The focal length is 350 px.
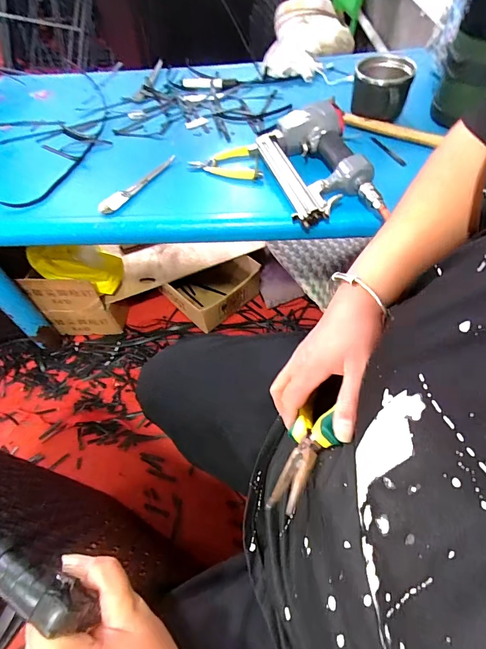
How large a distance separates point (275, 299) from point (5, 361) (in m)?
0.823

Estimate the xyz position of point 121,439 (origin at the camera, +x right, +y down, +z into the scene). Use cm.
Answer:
(-30.5, 29.0, 86.8)

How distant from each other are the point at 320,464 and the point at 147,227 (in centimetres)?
44.3

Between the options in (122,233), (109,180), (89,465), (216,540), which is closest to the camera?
(122,233)

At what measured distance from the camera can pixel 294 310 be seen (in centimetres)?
104.4

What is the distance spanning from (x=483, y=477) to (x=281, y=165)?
537mm

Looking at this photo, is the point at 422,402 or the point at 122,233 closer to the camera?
the point at 422,402

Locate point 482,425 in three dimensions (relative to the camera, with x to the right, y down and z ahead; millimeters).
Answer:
(111, 47, 160)

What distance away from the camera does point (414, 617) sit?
0.152m

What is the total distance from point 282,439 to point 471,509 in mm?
227

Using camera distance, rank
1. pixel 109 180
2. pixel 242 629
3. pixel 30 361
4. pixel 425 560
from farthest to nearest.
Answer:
pixel 30 361 > pixel 109 180 > pixel 242 629 > pixel 425 560

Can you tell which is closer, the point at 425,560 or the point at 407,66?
the point at 425,560

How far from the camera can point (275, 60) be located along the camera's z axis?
0.825m

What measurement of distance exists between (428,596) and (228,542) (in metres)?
0.652

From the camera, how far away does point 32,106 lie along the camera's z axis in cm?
83.0

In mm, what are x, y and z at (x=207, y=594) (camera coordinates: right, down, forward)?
(-35, 270, 346)

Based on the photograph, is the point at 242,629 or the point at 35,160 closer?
the point at 242,629

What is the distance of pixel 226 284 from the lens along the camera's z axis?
1.152 m

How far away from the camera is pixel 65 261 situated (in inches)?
35.11

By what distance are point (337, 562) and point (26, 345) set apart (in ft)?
3.541

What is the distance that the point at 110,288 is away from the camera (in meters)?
0.934

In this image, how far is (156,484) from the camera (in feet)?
2.647

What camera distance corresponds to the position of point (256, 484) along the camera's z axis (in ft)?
1.211
